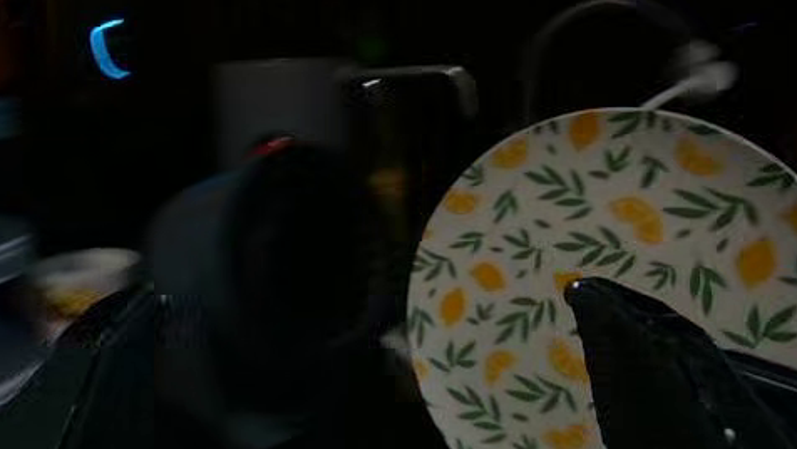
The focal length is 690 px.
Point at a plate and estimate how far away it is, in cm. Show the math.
Location: (655, 201)
Endpoints: (451, 447), (788, 169)
Apparent size = sqrt((788 - 451)^2 + (447 - 169)^2) = 437 px
Actual size: about 18.1 cm
Depth = focal length * actual size / apparent size = 690 * 18.1 / 437 = 28.6 cm
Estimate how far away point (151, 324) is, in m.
0.103
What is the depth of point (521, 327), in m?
0.323
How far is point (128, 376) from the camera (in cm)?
8.9
